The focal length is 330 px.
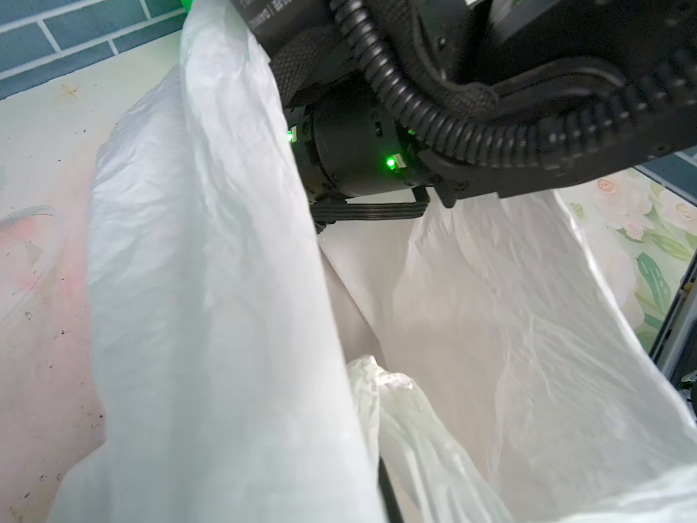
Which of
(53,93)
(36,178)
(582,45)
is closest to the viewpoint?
(582,45)

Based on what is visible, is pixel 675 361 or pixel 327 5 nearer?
pixel 327 5

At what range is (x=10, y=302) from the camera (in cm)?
30.5

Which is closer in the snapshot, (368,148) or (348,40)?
(348,40)

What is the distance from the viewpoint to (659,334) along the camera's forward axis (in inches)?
12.56

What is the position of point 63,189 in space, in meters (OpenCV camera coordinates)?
(-0.296, -0.070, 0.366)

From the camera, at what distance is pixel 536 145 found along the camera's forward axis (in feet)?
0.264

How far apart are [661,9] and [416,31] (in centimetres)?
5.0

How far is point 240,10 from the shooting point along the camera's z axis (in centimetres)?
9.5

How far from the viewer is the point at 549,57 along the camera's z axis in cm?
8.2

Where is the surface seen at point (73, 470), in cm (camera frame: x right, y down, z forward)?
(-19.8, 14.1, 24.6)

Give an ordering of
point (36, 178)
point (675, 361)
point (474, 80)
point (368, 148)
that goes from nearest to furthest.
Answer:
1. point (474, 80)
2. point (368, 148)
3. point (675, 361)
4. point (36, 178)

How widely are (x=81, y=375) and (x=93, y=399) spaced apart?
0.023 m

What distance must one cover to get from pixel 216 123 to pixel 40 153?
436 millimetres

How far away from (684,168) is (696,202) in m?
0.051

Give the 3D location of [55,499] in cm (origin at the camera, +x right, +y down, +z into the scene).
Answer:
(-20.5, 15.6, 23.8)

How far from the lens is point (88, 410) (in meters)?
0.265

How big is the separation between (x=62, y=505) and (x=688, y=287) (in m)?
0.593

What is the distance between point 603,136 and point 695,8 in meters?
0.024

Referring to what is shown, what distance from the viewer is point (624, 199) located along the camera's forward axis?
1.326 feet

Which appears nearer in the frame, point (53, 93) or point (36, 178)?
point (36, 178)

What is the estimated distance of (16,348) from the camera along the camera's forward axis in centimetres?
28.7

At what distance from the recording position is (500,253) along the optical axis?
0.116 m
